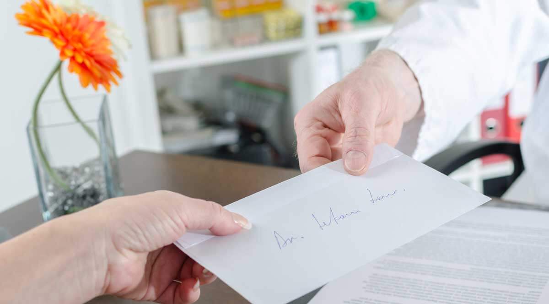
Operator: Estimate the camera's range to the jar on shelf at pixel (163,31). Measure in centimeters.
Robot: 210.7
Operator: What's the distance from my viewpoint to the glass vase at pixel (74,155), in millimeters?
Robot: 1264
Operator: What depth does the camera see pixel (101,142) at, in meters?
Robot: 1.242
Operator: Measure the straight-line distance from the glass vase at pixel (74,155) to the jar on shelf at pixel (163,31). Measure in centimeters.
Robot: 89.8
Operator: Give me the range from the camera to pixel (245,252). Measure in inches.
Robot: 40.2
